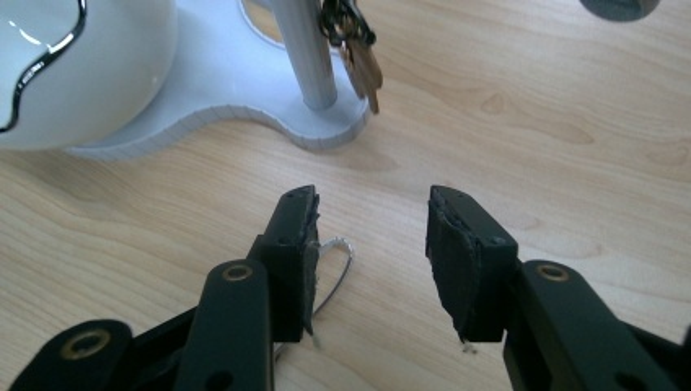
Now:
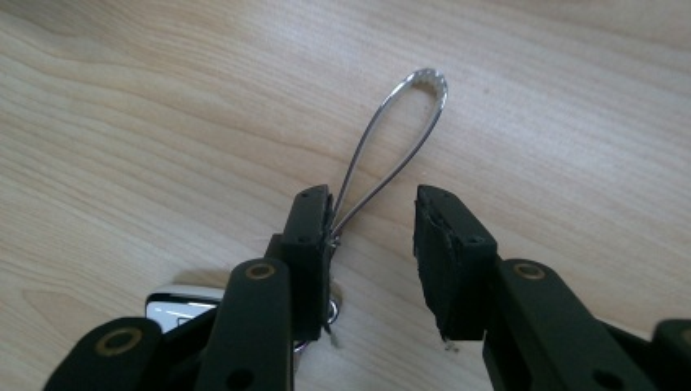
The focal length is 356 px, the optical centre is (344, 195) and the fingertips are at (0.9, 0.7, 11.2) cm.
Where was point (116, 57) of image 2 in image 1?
[120, 217]
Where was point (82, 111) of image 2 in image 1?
[83, 256]
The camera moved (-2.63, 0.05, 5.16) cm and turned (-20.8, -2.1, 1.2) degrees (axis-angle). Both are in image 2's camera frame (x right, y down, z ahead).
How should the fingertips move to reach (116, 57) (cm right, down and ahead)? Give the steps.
Match in image 1: (120, 217)
Lens distortion: small, but the shift is too small to rely on once the turn is undone
Estimated depth ≈ 15.5 cm
Right of the camera ≈ -10.1 cm
Down from the camera ≈ -6.1 cm
From the fingertips = (right, down, depth) - fingertips = (-10.1, -6.1, 15.5) - (0.9, 0.7, 11.2) = (-11.0, -6.8, 4.3) cm
Would closing now pinch that exact spot? no
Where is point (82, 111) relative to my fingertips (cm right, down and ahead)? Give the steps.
Match in image 1: (83, 256)
Lens distortion: small
Without the rotation = (83, 256) rotated by (20.8, 2.1, -1.2) degrees = (102, 131)
Shift in x = 102 - 82 = 20 px
Pixels from centre = 102 - 344 = -242 px
Depth = (focal length × move right - pixels from centre × move ahead) / shift = (356 × (-2.63) - (-242) × 5.16) / 20 = (-936.28 - (-1248.72)) / 20 = 312.44 / 20 = 15.6 cm
Right of the camera = (x - centre x) × depth / focal length = (82 - 344) × 15.6 / 356 = -11.5 cm
Down from the camera = (y - centre y) × depth / focal length = (111 - 195) × 15.6 / 356 = -3.7 cm
From the fingertips = (right, down, depth) - fingertips = (-11.5, -3.7, 15.6) - (0.9, 0.7, 11.2) = (-12.4, -4.4, 4.4) cm
Would closing now pinch that exact spot? no
